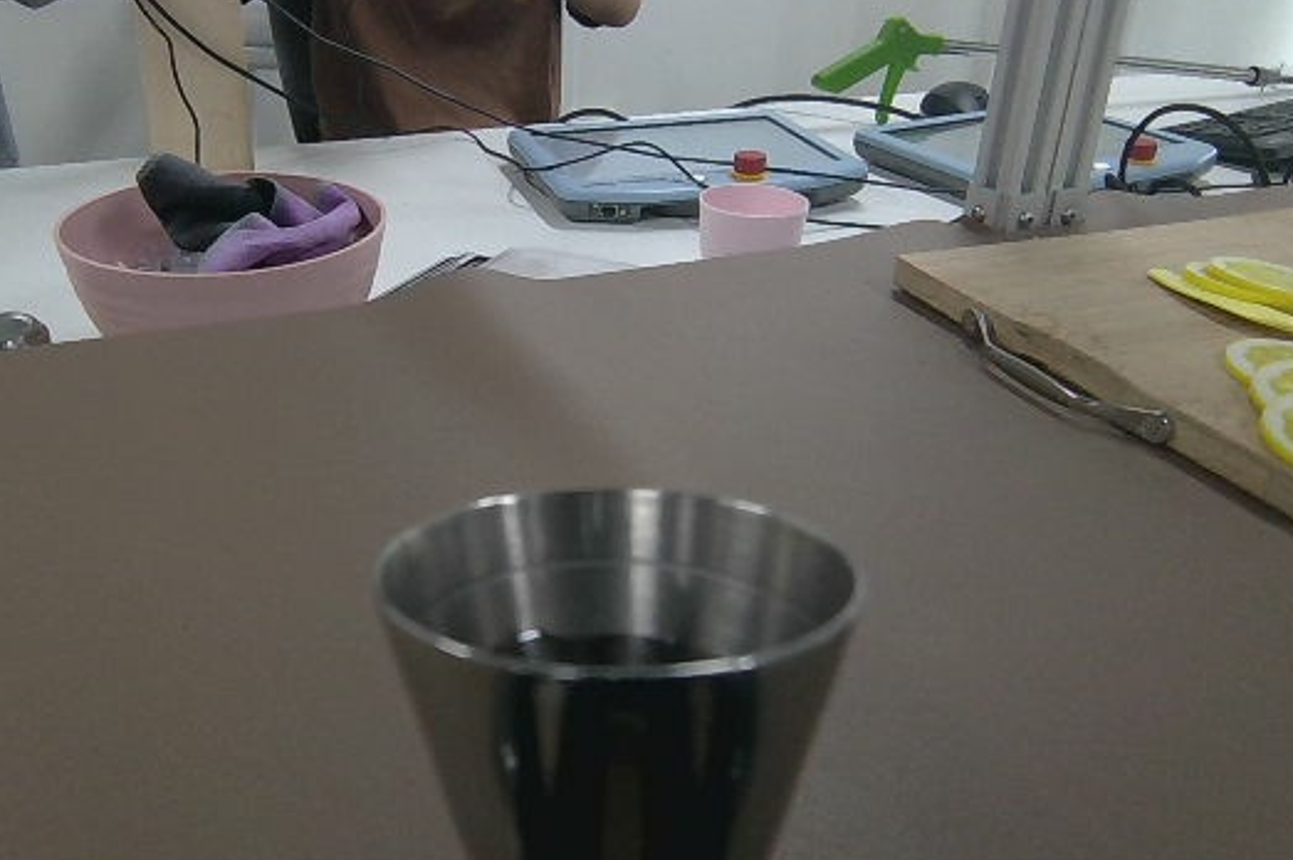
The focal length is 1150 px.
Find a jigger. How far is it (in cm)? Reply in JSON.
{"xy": [599, 599], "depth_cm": 19.7}
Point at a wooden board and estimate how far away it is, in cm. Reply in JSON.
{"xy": [1076, 305], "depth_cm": 53.3}
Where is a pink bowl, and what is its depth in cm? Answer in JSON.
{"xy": [110, 236], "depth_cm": 72.8}
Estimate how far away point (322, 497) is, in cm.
40.8
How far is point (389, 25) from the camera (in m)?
1.424
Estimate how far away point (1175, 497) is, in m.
0.415
